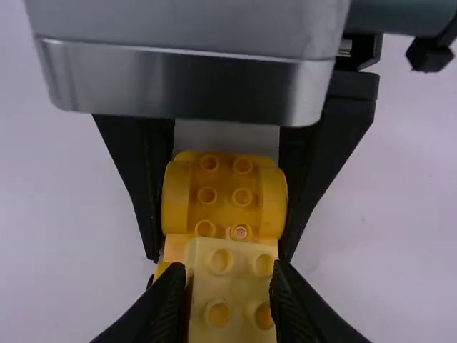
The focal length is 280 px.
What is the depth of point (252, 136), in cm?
16.9
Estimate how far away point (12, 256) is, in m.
0.133
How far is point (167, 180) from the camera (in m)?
0.117
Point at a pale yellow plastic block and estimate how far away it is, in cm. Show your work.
Location: (230, 271)
Endpoints: (192, 290), (268, 290)
Size in pixels = 268 - 192 = 76 px
Actual size ~ 2.6 cm
Depth = focal length * actual size / size in pixels = 280 * 2.6 / 76 = 9.6 cm
